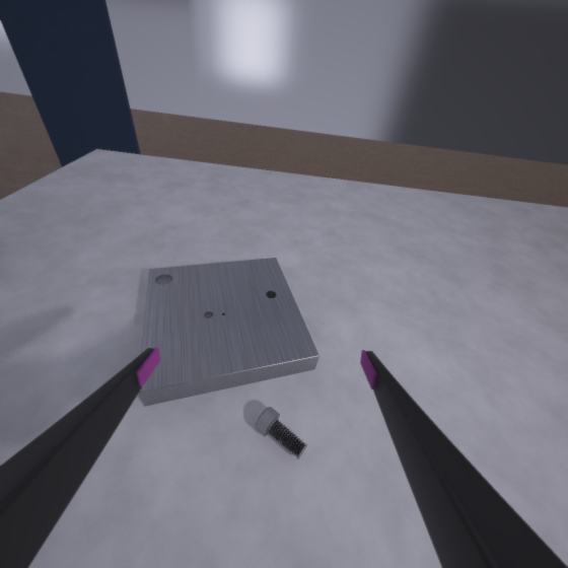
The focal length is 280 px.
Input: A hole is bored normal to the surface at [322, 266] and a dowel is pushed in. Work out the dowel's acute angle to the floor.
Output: 90°.
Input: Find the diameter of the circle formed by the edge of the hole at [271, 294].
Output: 15 mm.
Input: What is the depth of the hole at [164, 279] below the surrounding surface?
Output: 5 mm.
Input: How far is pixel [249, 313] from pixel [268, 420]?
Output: 131 mm.
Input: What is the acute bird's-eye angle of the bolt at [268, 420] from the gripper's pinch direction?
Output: 37°.
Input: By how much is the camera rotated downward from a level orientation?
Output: 41°.
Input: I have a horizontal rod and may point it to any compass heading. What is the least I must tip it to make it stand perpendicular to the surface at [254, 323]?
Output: 90°.
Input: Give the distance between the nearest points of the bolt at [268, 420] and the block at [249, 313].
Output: 37 mm.
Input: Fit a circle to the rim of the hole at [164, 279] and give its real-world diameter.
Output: 23 mm.
